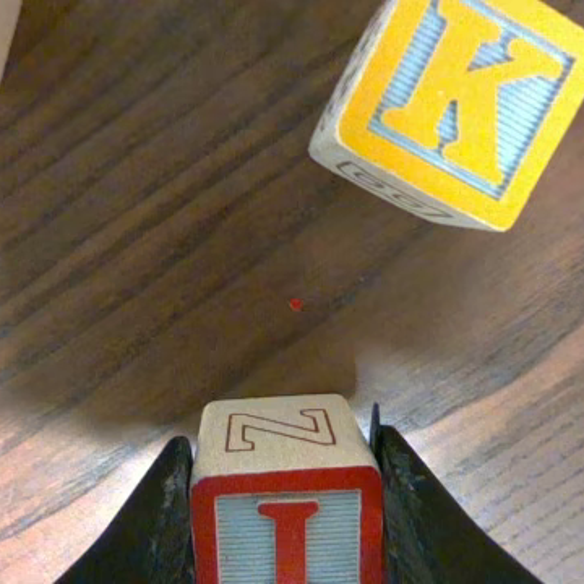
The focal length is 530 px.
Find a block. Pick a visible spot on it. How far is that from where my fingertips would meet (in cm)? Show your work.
Where the fingertips would meet: at (271, 483), depth ≈ 9.5 cm
Block: at (286, 479), depth ≈ 8.0 cm
Forward = object depth − fingertip depth = 8.0 − 9.5 = -1.5 cm
Right of the fingertips ≈ 0.2 cm
Down from the fingertips ≈ -0.6 cm
Distance = √(forward² + right² + down²) = √((-1.5)² + 0.2² + (-0.6)²) = 1.6 cm
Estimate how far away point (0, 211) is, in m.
0.102
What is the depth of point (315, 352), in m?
0.110
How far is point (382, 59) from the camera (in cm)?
7.2
